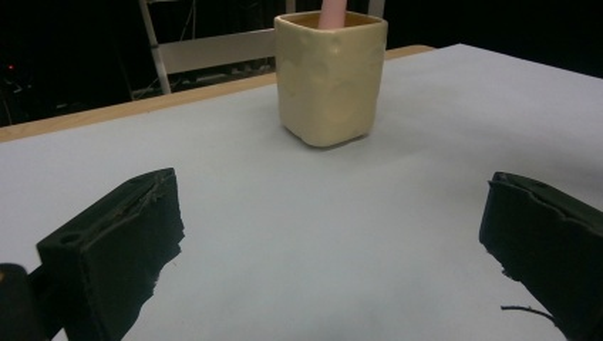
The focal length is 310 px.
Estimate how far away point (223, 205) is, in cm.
24.3
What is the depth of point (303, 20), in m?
0.300
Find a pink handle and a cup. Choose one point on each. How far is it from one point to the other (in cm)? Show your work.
Pink handle: pixel (332, 22), depth ~ 27.9 cm
Cup: pixel (329, 60), depth ~ 24.9 cm
Offset in the image plane ~ 4.6 cm
Depth offset = 27.9 - 24.9 = 3.0 cm
Distance = sqrt(offset in the image plane**2 + depth offset**2) = sqrt(4.6**2 + 3.0**2) = 5.5 cm
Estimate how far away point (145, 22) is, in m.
1.382
